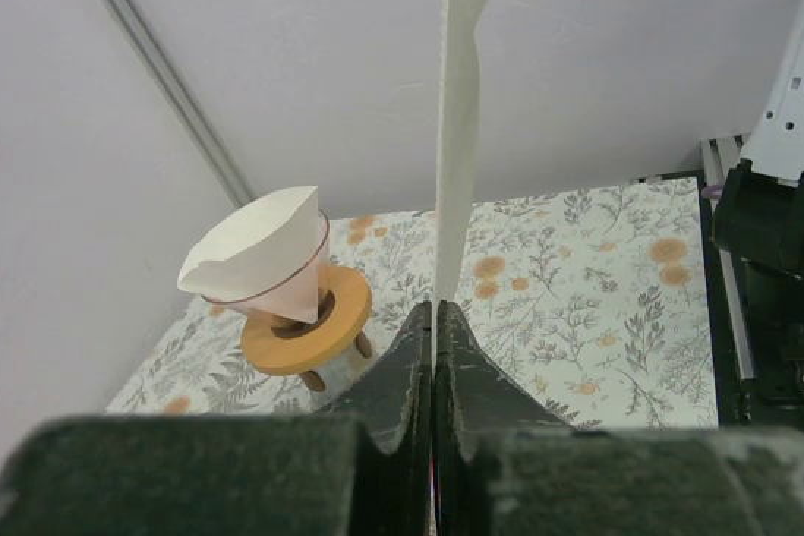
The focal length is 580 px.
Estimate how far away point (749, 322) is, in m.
0.498
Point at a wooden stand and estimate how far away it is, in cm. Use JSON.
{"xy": [280, 346], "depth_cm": 47.2}
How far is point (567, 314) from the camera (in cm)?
59.1
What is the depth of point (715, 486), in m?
0.031
